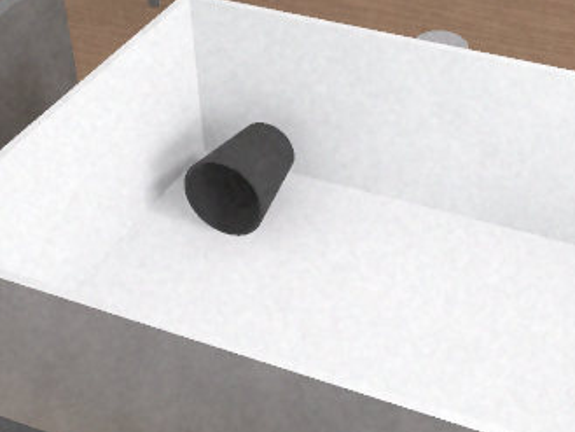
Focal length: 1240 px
**Question:** Which has the lower depth value, the cup located at [229, 191] or pixel [16, 375]?
**Answer:** pixel [16, 375]

**Question:** Depth to pixel [179, 296], please. I need it in millimeters. Digits only.
**Answer:** 1050

**Question:** Looking at this photo, would you say pixel [7, 107] is nearer to the camera than pixel [282, 34]? (yes/no)
**Answer:** no

**Question:** farther from camera: pixel [46, 125] than pixel [240, 184]? (yes/no)
**Answer:** no

**Question:** Guess how far pixel [448, 296] is from the lens. I need it in millimeters. Digits only.
**Answer:** 1035

**Question:** Give an estimate of the distance between the cup located at [229, 191] and pixel [448, 296]. I need it in millimeters. Digits only.
**Answer:** 234

